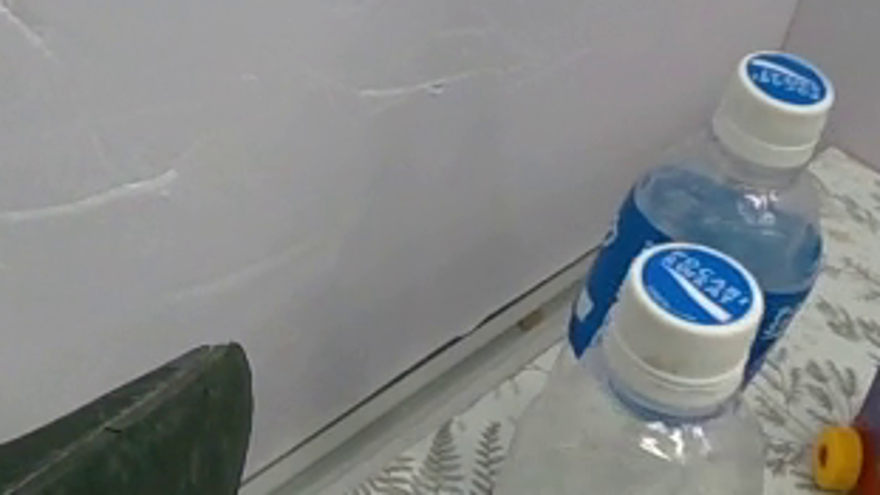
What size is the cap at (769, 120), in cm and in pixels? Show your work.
Actual size: about 3.3 cm
Edge pixels: (750, 159), (800, 60)
Size in the image = sqrt((800 - 750)^2 + (159 - 60)^2) = 111 px
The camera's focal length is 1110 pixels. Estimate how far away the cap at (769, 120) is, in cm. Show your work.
Distance from the camera = focal length * actual size / size in the image = 1110 * 3.3 / 111 = 33.0 cm
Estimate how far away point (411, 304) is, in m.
0.49
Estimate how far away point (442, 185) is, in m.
0.46
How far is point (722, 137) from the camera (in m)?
0.33
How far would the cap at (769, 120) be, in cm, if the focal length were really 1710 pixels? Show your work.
Distance from the camera = focal length * actual size / size in the image = 1710 * 3.3 / 111 = 50.8 cm
